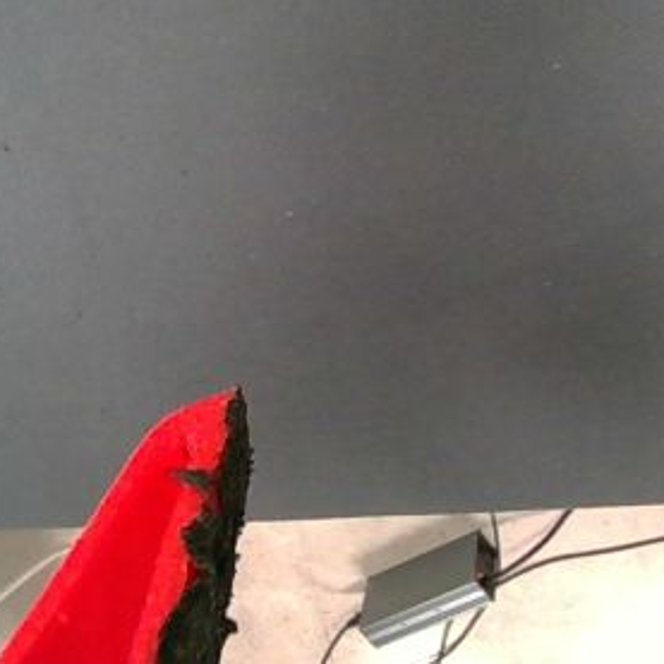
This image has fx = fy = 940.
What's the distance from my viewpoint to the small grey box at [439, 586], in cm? 144.9 cm
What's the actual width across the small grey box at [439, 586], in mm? 109 mm
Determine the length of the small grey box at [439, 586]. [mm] 234 mm
